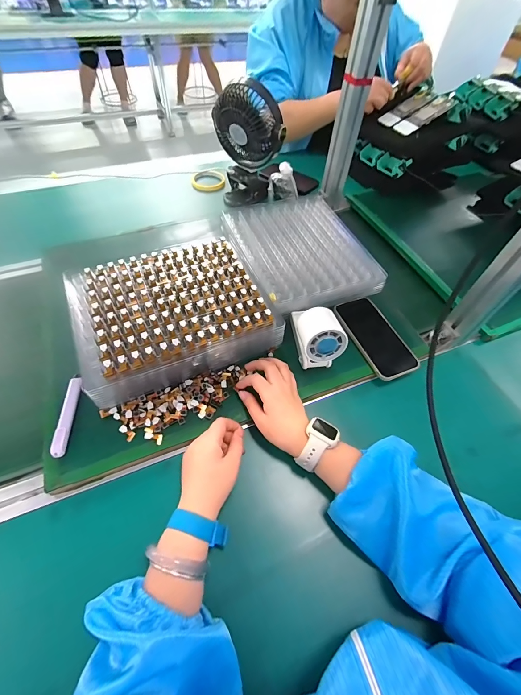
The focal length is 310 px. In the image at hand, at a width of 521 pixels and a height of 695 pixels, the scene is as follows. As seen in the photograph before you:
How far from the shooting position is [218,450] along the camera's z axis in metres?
0.37

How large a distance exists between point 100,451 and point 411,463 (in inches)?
15.39

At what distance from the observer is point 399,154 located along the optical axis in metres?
0.81

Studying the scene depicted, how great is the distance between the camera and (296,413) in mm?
404

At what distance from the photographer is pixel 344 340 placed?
428 millimetres

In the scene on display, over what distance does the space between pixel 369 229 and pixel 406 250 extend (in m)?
0.13

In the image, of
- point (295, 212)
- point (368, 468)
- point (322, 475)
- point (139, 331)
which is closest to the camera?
point (368, 468)

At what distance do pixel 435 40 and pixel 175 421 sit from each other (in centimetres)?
217.0

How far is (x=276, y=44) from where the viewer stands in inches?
32.93

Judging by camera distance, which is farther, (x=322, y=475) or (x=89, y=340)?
(x=89, y=340)

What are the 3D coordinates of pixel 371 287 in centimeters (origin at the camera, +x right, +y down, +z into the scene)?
(20.7, -11.1, 56.8)

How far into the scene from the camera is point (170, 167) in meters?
2.40

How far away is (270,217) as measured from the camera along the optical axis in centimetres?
65.7

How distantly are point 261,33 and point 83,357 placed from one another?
3.287 feet

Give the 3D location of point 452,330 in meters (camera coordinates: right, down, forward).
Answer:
(0.328, -0.029, 0.523)

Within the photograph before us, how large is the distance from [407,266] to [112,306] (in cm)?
59.1

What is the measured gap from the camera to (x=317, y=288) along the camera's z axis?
0.54 meters

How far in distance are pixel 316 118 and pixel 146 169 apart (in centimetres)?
190.4

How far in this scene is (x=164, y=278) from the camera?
49.2cm

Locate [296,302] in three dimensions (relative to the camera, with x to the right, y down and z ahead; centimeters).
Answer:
(6.2, -7.8, 53.2)

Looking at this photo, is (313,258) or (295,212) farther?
(295,212)

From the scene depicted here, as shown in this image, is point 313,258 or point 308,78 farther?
point 308,78

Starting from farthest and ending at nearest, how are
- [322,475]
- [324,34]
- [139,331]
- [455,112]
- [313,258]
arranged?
[324,34] → [455,112] → [313,258] → [139,331] → [322,475]
